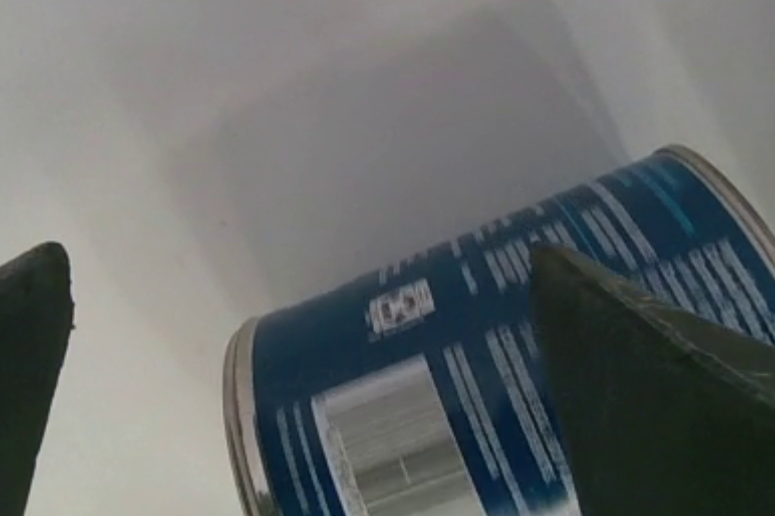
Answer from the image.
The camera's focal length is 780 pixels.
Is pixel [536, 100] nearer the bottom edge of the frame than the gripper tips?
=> no
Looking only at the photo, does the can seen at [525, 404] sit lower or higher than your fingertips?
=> lower
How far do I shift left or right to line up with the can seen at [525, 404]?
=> 1.6 in right
